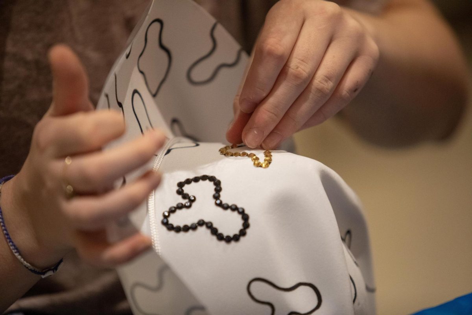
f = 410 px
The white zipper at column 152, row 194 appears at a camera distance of 31.5 cm.
